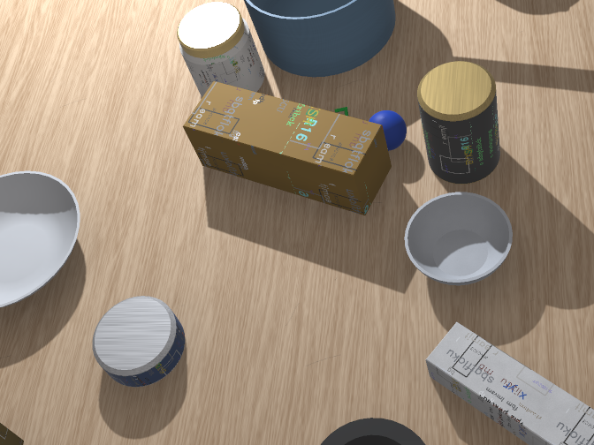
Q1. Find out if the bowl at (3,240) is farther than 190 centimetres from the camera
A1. no

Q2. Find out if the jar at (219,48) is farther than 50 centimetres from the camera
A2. yes

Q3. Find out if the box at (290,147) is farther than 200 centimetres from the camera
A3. no

